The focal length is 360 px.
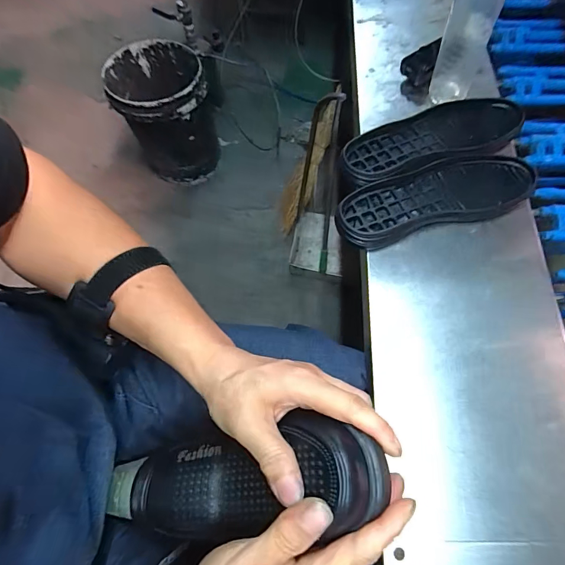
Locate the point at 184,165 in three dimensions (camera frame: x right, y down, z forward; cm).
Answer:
(-36.9, -44.8, 149.4)

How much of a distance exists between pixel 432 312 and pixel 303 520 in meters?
0.300

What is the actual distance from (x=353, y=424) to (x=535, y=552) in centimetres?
26.1

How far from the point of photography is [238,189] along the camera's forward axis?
61.29 inches

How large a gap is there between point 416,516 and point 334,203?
115.3 cm

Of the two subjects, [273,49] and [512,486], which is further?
[273,49]

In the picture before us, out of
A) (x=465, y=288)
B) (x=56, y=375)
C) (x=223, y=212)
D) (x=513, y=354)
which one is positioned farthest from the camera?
(x=223, y=212)

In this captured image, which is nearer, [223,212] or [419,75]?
[419,75]

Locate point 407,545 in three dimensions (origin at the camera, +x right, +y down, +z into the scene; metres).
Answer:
(0.122, 0.255, 0.323)

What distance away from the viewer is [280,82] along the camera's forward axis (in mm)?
1756

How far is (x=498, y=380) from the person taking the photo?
37.8 centimetres

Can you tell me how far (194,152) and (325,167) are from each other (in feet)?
1.596

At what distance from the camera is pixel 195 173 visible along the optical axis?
152.5cm

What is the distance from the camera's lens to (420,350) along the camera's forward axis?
0.410 m

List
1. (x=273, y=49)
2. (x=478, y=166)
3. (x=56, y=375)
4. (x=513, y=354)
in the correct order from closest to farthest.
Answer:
1. (x=56, y=375)
2. (x=513, y=354)
3. (x=478, y=166)
4. (x=273, y=49)

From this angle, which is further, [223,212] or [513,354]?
[223,212]

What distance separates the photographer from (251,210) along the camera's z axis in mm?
1493

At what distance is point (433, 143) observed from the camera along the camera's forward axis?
1.774 ft

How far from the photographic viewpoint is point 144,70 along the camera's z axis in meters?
1.420

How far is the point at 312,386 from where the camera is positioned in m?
0.248

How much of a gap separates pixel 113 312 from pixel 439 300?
35.4cm

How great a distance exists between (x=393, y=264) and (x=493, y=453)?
24.6cm

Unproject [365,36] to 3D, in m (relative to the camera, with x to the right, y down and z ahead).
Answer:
(0.162, -0.465, 0.710)
